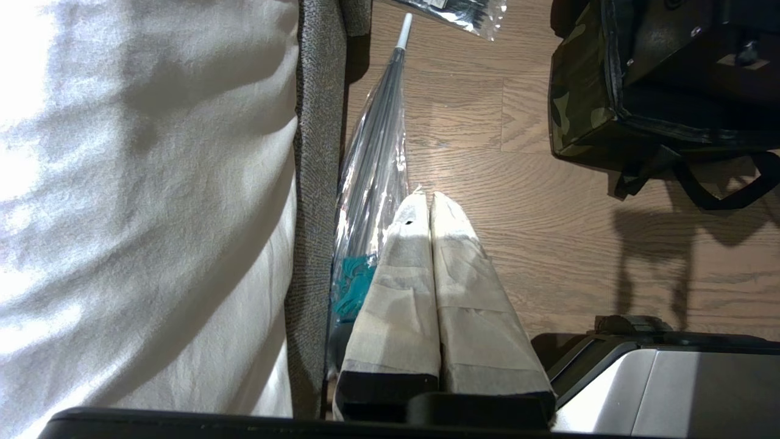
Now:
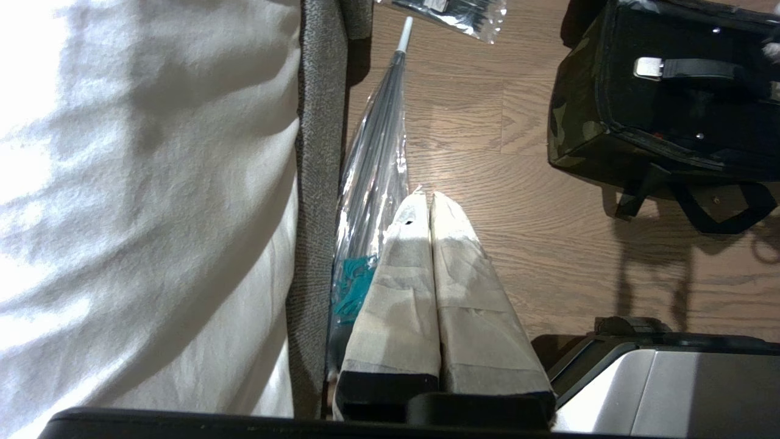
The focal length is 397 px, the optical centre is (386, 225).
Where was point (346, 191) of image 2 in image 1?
[345, 189]
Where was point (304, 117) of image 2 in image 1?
[302, 115]
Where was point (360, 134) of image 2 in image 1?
[359, 132]
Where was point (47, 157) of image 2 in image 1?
[35, 159]
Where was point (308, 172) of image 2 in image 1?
[307, 171]
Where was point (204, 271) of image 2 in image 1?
[200, 274]
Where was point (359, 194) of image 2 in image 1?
[359, 192]
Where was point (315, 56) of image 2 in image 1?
[313, 53]
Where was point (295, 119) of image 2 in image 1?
[293, 118]
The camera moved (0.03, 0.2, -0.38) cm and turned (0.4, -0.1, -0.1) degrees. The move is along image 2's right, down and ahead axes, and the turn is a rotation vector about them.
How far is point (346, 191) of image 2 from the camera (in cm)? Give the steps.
Match in image 1: (345, 189)
Lens distortion: small
Without the rotation = (345, 189) rotated by (-0.4, 0.1, 0.1) degrees = (346, 192)
Shift in y = 192 - 191 = 1 px, too small to triangulate
Depth ≈ 63.4 cm
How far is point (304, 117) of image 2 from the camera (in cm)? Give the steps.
Match in image 1: (302, 115)
Lens distortion: small
Without the rotation = (302, 115) rotated by (-0.4, 0.1, 0.1) degrees = (303, 118)
Shift in x = 303 - 304 = -1 px, too small to triangulate
Depth ≈ 36.6 cm
